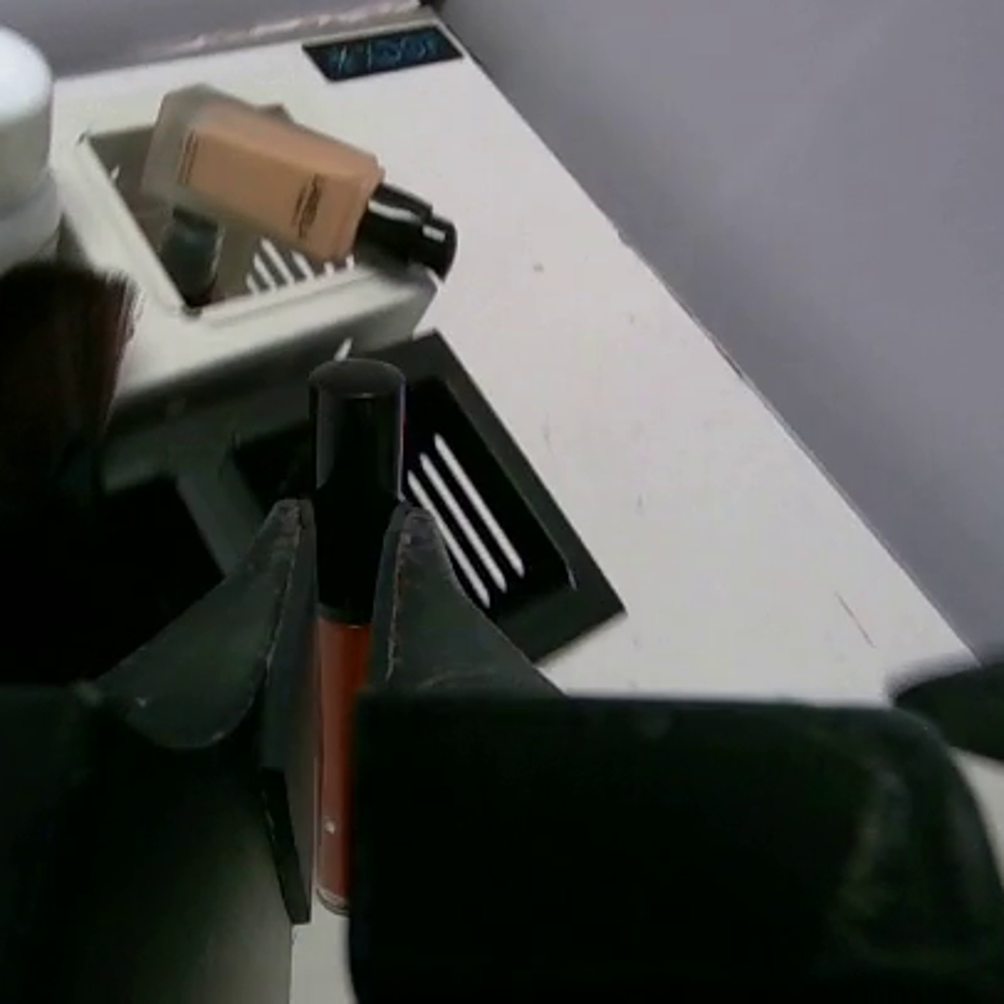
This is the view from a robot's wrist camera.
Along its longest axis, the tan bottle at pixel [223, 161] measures 99 mm.
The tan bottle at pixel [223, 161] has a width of 35 mm.
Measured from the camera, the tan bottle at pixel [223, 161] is 297 mm away.
